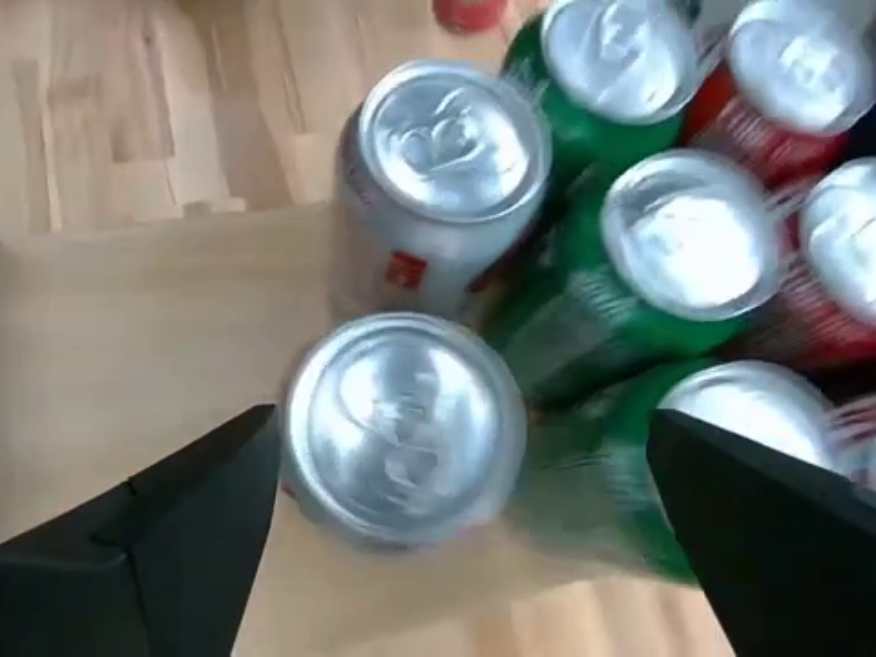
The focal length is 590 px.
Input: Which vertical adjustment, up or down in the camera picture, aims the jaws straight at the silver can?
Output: Down.
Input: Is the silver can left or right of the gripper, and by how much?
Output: Left: 15 millimeters.
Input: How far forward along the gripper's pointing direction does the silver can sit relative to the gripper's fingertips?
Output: About 30 millimeters.
